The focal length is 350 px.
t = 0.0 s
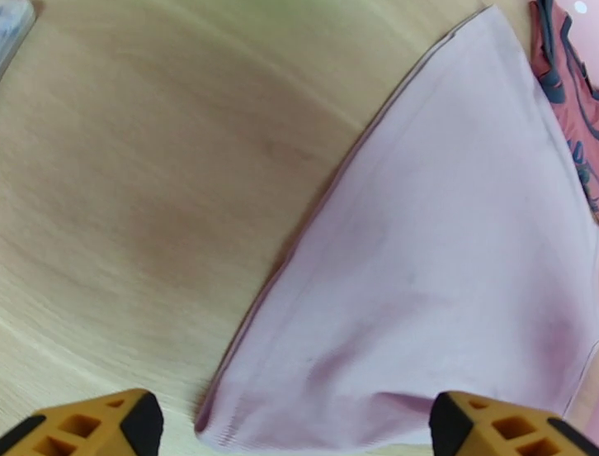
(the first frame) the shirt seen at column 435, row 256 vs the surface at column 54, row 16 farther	shirt seen at column 435, row 256
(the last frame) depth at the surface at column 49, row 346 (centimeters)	12.6
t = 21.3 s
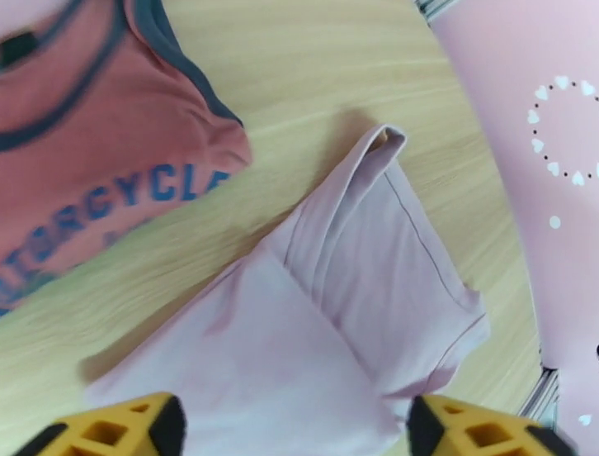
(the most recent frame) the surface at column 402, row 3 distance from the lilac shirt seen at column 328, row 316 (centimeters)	46.0
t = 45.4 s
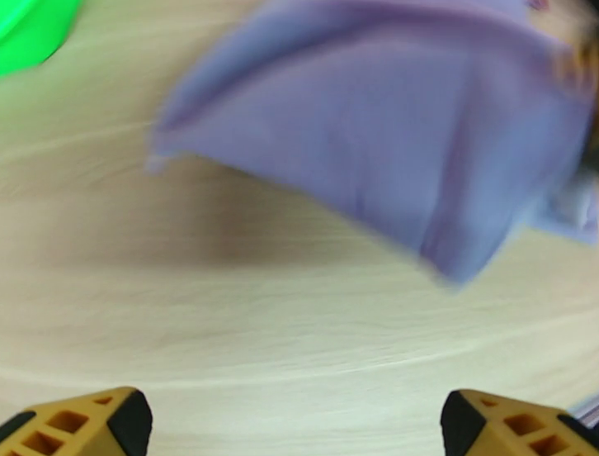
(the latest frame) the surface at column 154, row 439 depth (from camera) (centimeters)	20.0
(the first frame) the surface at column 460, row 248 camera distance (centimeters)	22.0
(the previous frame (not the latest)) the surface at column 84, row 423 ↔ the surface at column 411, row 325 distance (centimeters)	31.4
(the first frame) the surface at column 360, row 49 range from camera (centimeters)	19.1
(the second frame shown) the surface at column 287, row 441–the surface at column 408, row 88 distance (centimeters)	39.8
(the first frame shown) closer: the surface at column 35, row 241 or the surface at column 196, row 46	surface at column 35, row 241
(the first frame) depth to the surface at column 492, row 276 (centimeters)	23.5
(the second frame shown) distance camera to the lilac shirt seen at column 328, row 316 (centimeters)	28.4
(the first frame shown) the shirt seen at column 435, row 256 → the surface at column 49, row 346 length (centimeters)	23.0
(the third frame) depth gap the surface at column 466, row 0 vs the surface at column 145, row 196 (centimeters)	4.3
